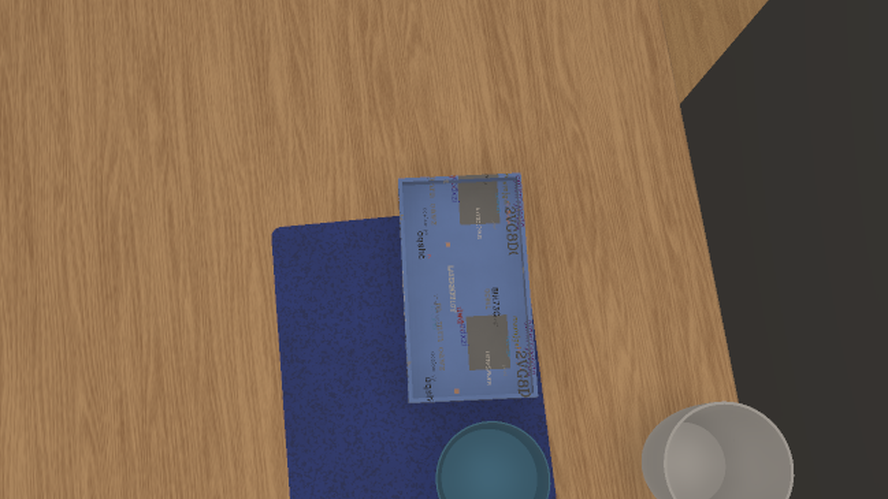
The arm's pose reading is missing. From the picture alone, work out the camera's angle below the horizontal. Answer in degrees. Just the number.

78

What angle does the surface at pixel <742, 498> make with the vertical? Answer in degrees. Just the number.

8

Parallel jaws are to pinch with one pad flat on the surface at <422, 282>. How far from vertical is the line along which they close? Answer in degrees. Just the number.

0

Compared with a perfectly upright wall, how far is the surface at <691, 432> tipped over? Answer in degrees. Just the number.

89

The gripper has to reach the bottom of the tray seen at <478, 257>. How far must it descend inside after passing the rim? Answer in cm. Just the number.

1.2

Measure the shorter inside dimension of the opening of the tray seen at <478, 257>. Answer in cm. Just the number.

10.4

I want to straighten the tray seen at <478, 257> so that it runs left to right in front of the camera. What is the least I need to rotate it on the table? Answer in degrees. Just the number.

87

